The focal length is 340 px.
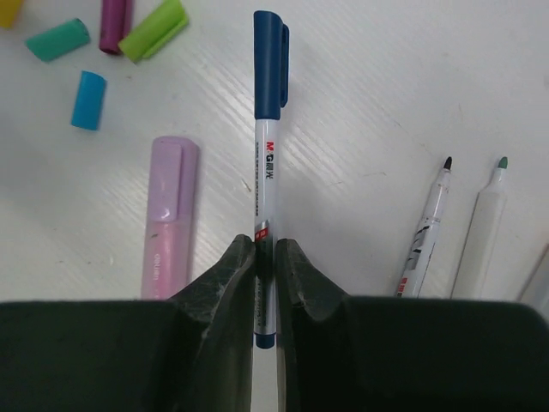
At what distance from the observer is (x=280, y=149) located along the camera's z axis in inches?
7.22

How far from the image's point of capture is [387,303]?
3.4 centimetres

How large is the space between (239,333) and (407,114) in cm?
15.0

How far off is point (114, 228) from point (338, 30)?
0.541ft

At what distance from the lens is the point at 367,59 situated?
0.588 feet

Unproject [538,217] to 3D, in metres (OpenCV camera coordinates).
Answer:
(0.141, 0.008, 0.177)

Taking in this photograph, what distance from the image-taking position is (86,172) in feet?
0.623

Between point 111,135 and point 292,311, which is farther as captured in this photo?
point 111,135

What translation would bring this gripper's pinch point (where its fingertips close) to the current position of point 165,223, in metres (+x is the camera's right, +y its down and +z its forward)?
(-0.052, -0.008, 0.024)

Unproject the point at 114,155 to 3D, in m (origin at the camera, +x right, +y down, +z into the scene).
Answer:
(-0.089, -0.027, 0.189)

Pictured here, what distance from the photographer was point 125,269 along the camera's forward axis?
0.626 ft

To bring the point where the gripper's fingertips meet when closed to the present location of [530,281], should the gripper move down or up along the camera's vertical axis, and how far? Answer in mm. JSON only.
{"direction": "down", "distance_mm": 23}

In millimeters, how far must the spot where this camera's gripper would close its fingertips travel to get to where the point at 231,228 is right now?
43

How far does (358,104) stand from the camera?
0.180 m

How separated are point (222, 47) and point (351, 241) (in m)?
0.127

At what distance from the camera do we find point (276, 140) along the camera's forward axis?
135 millimetres

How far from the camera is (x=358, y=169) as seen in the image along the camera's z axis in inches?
7.15

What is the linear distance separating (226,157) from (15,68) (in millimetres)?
133

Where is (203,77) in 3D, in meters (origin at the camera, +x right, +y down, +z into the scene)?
(-0.038, -0.069, 0.184)

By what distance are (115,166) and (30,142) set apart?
0.052m

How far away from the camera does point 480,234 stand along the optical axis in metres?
0.174

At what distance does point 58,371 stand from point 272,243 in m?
0.109

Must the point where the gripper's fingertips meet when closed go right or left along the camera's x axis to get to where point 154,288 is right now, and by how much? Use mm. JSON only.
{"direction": "left", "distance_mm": 60}

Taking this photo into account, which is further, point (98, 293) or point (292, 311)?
point (98, 293)
